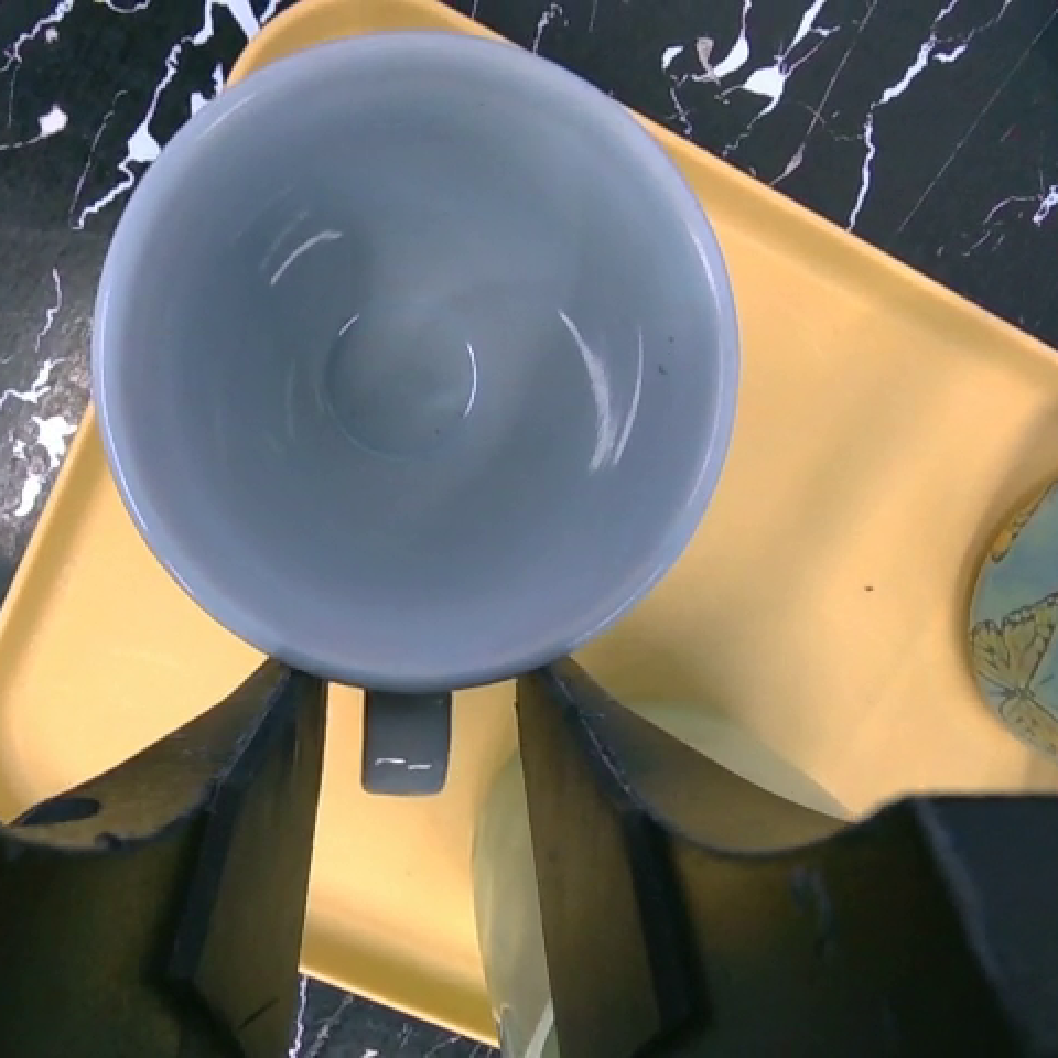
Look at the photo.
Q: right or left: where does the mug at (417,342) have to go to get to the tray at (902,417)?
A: right
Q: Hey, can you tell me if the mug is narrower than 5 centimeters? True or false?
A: false
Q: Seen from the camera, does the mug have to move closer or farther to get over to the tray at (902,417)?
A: farther
